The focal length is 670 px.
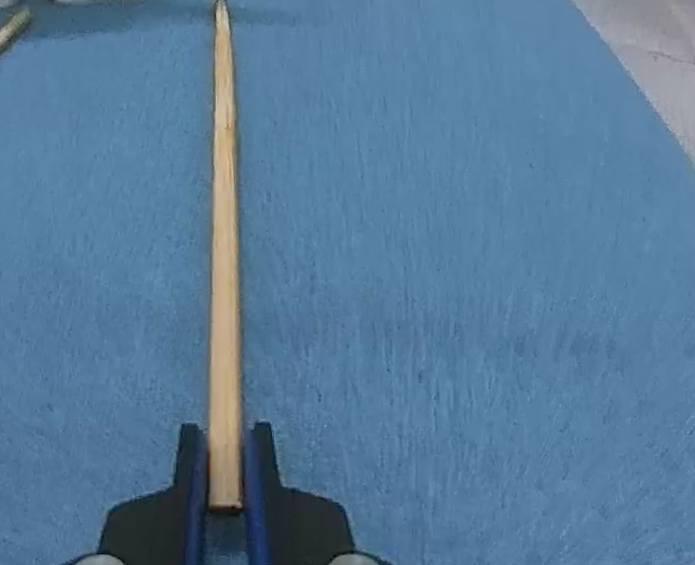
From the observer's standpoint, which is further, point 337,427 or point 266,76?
point 266,76

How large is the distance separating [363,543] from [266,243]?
0.085 metres

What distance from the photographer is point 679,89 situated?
1.247m

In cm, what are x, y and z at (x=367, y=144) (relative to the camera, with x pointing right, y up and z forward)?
(0.7, 4.4, 20.8)

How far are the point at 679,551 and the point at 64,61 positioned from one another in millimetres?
266

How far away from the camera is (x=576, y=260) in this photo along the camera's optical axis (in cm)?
18.0

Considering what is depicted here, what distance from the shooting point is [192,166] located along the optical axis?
0.196m

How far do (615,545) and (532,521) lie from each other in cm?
2.0

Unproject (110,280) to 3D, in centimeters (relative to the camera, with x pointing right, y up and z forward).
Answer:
(-6.1, 0.1, 16.5)

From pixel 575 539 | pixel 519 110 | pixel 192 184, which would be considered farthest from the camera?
pixel 519 110

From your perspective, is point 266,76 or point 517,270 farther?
point 266,76

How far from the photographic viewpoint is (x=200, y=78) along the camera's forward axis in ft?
0.760

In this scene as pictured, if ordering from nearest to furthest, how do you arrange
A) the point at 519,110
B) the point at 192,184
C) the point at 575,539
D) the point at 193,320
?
the point at 575,539, the point at 193,320, the point at 192,184, the point at 519,110

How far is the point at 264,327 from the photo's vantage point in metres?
0.158

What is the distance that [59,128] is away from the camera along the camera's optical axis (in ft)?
0.687

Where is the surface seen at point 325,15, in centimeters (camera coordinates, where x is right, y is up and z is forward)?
(-0.6, 11.4, 26.9)

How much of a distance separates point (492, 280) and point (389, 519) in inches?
2.82

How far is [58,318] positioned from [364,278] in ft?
0.258

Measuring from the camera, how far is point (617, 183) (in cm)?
20.5

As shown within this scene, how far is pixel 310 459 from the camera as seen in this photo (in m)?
0.135

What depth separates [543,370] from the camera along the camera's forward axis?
0.154m

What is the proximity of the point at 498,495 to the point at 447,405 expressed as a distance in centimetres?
2.4

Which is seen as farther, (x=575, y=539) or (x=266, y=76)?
(x=266, y=76)
